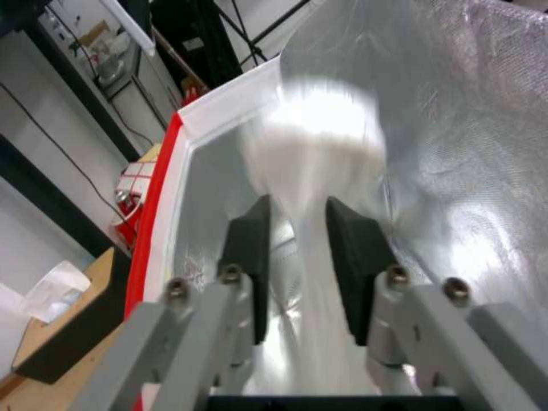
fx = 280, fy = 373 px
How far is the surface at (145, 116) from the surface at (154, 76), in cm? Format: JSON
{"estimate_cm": 46.4}
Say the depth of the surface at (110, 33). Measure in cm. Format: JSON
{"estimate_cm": 194.1}
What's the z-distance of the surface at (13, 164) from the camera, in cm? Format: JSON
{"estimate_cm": 61.1}
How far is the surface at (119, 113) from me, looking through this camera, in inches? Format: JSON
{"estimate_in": 54.6}
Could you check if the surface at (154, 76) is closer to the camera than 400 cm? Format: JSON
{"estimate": true}
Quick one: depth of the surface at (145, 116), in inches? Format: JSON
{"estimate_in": 59.9}
